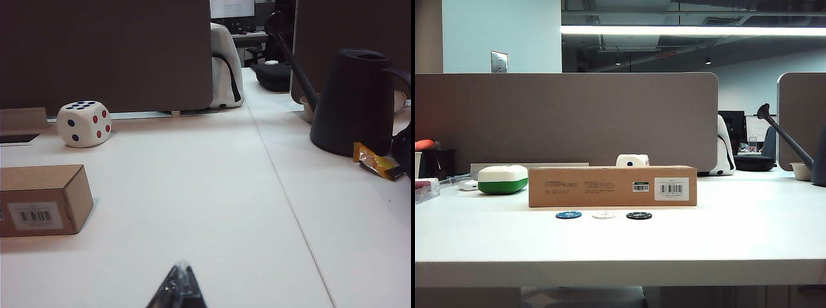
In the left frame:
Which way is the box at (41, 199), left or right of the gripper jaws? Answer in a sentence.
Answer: With respect to the fingers, the box at (41, 199) is located on the left.
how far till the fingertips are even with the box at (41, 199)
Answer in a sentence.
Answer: Ignoring sideways offset, the box at (41, 199) is ahead of the fingertips along the tool axis by 20.0 centimetres.
